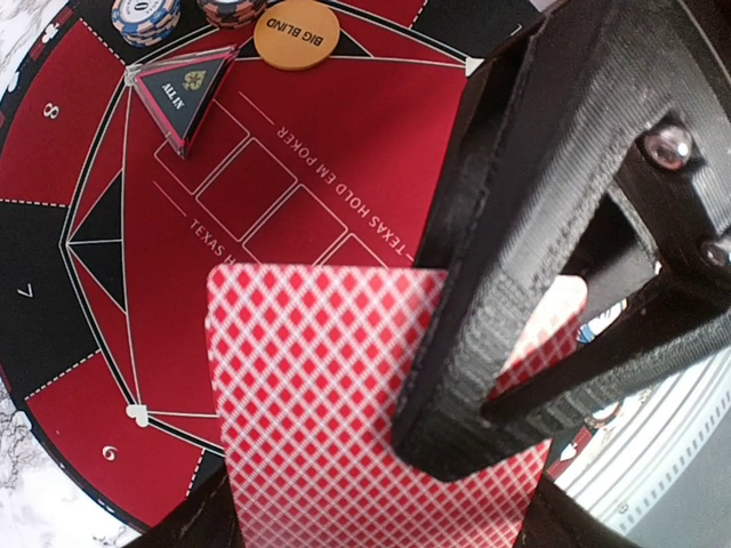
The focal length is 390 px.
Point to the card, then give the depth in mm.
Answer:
[331, 388], 63 mm

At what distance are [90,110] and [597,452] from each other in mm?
422

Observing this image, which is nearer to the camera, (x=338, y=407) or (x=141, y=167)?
(x=338, y=407)

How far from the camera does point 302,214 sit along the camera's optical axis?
19.7 cm

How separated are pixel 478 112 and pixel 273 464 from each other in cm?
8.3

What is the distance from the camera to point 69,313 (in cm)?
18.5

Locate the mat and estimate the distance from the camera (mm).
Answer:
(343,148), 197 mm

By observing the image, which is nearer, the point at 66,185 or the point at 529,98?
the point at 529,98

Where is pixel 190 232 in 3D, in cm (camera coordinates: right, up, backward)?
(-9.8, 2.7, -19.1)

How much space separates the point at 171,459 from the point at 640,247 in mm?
257

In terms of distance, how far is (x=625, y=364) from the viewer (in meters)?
0.053

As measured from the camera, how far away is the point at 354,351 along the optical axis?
6.2 centimetres

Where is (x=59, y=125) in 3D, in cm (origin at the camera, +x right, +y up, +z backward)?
(-19.5, 9.8, -17.2)

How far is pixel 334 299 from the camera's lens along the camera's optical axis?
0.061 metres

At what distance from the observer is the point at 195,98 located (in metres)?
0.179

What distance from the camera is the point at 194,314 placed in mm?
195

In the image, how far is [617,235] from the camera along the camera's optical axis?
0.085 meters

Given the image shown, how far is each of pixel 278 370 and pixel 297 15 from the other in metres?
0.207

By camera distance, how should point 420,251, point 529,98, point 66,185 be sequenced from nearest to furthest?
point 529,98, point 420,251, point 66,185
